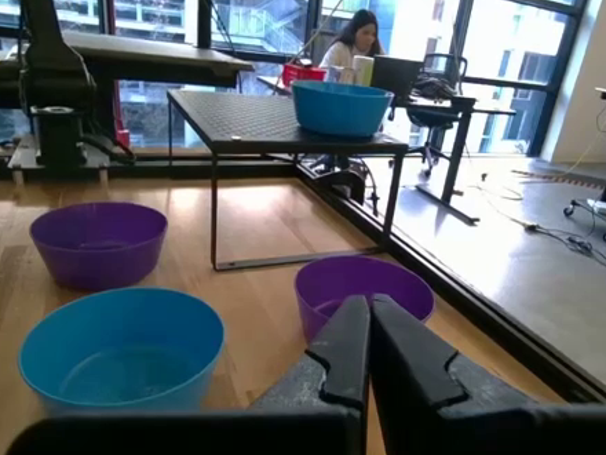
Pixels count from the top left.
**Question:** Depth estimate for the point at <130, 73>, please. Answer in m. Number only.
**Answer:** 1.1

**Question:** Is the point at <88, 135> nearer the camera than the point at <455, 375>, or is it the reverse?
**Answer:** point at <455, 375>

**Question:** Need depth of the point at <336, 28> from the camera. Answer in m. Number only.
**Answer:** 3.5

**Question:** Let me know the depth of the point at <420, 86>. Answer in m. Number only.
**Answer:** 3.0

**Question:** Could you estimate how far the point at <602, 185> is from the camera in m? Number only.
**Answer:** 4.1

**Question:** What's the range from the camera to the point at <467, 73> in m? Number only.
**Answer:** 4.2

